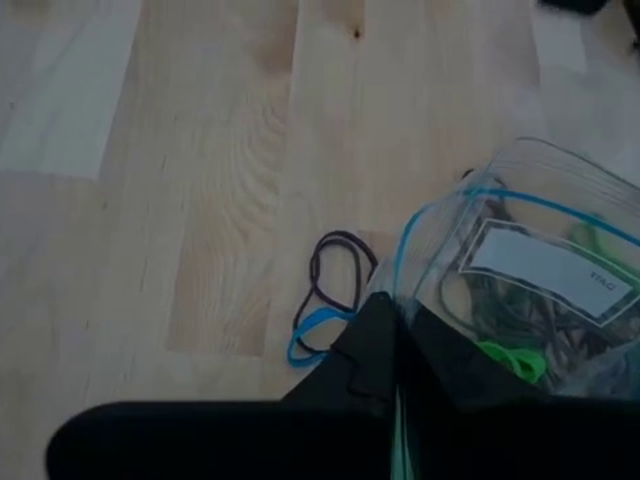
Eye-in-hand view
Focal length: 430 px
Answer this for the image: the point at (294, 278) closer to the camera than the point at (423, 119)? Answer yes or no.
Yes.
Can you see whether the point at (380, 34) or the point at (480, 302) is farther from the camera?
The point at (380, 34).
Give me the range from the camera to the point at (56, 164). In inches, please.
8.3 inches.
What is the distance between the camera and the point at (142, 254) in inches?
8.0 inches.
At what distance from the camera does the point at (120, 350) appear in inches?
7.5 inches.
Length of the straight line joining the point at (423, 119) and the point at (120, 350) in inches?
8.0 inches.
